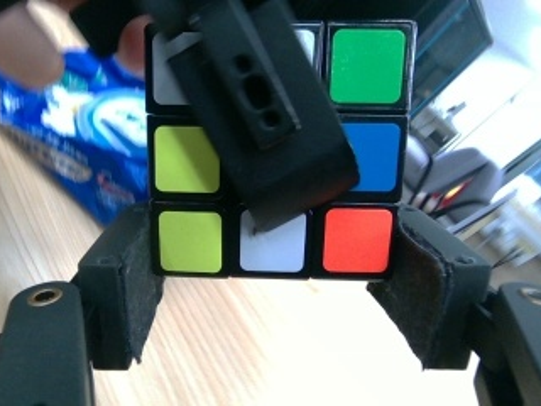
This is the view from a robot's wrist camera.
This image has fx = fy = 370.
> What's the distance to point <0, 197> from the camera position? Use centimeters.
18.3 cm or so.
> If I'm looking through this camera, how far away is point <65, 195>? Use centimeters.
21.2 cm or so.
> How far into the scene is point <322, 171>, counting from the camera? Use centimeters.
Its depth is about 7.2 cm.
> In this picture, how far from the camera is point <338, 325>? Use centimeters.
Estimated at 30.7 cm.
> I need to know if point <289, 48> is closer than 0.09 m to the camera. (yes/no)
Yes.
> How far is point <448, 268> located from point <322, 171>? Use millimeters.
They're about 29 mm apart.
